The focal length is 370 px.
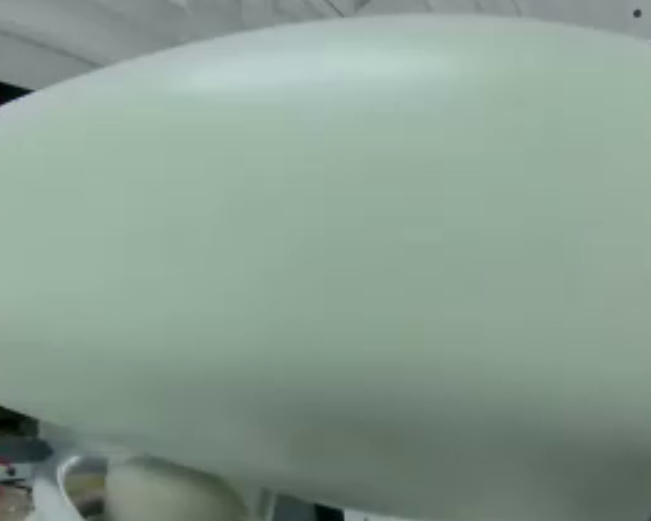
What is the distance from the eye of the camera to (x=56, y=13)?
3.605 ft

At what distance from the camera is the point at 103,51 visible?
1247 mm

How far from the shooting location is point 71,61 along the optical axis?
3.842ft

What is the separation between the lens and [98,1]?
1192mm

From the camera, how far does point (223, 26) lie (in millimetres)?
1534

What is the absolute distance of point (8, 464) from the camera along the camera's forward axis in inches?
40.11
